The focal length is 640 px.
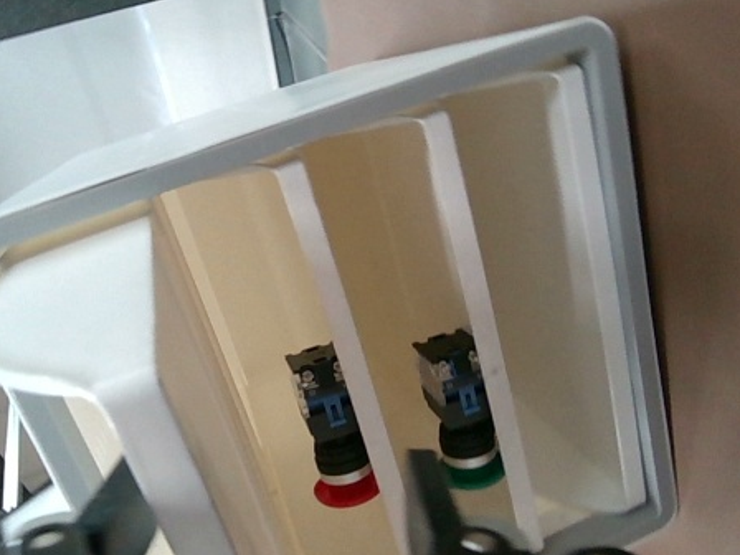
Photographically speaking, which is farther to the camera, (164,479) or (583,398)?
(583,398)

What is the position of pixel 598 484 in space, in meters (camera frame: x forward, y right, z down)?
(0.396, 0.136, 0.124)

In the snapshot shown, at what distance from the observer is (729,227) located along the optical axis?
10.71 inches

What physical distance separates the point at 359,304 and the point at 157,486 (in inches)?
7.37

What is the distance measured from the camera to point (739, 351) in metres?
0.291

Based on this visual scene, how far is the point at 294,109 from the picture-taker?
0.918ft

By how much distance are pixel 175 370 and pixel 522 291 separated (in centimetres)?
23.4

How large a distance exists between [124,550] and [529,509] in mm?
273

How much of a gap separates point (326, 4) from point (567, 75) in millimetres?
468

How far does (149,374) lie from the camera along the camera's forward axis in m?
0.128

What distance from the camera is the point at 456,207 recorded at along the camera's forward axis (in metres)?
0.297

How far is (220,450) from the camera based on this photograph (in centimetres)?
18.3

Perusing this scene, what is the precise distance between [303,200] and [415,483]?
15.3 cm

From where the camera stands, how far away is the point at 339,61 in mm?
707

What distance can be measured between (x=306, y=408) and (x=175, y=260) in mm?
101

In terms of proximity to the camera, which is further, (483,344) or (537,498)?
(537,498)

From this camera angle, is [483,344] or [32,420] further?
[483,344]

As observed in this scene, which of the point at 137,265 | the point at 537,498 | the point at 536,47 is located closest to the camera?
the point at 137,265

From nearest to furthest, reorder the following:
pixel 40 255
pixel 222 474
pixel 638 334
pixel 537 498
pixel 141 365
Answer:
pixel 141 365
pixel 222 474
pixel 40 255
pixel 638 334
pixel 537 498

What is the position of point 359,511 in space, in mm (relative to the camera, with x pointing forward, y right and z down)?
(348, -6, 126)

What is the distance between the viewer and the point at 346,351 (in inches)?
11.66

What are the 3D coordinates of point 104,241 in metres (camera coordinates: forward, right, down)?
(0.235, -0.100, -0.013)

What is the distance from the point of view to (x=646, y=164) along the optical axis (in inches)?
12.02
